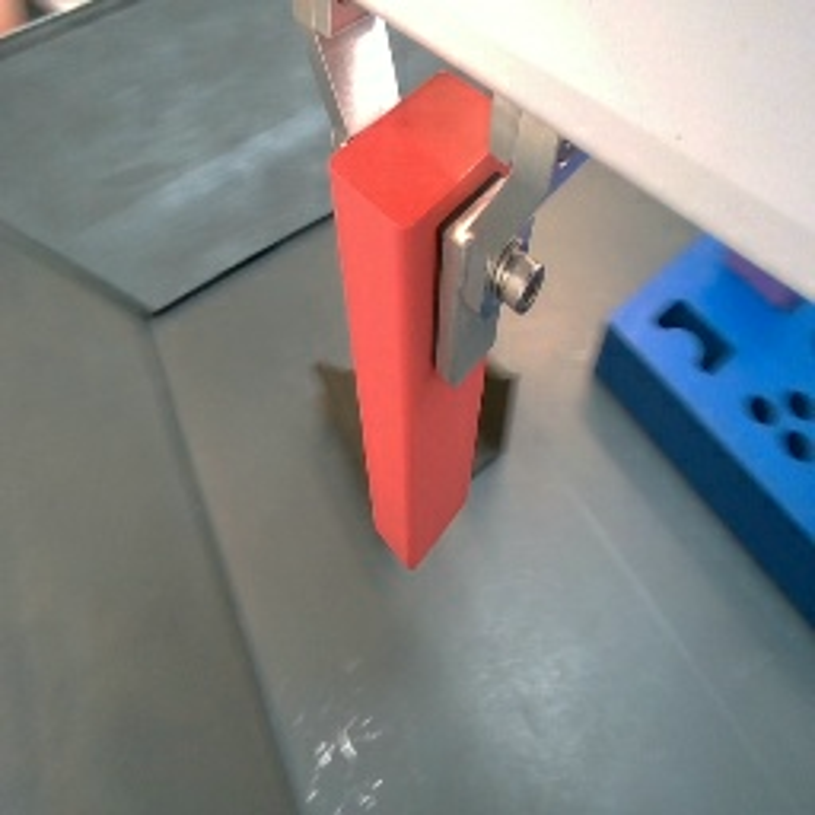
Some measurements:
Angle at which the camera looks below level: 56 deg
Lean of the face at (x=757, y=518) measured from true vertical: 1 deg
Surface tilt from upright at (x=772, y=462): 90 deg
